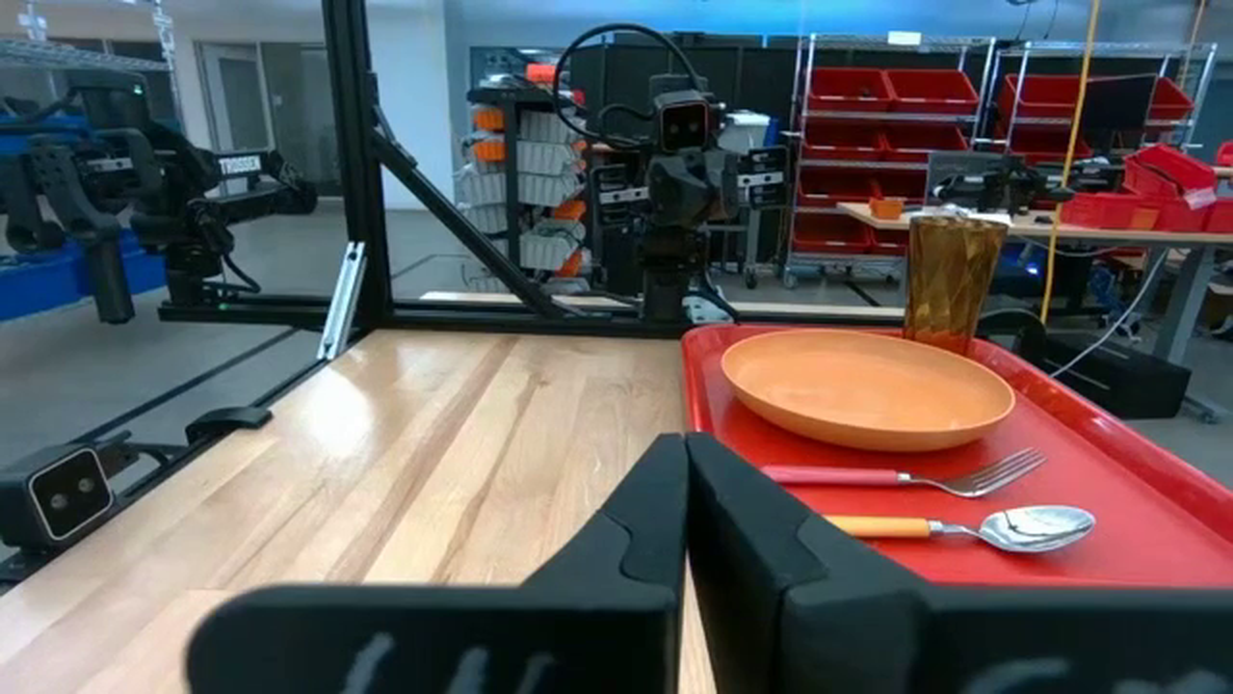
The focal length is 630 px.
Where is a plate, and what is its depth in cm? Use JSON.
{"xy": [867, 392], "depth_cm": 58.1}
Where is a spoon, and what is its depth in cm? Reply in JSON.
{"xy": [1033, 529], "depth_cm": 37.0}
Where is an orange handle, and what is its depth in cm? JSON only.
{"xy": [871, 523], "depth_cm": 38.5}
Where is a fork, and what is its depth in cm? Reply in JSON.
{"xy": [995, 475], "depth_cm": 45.3}
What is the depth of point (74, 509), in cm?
36.8
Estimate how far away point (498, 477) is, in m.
0.450
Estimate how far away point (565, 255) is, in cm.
333.0
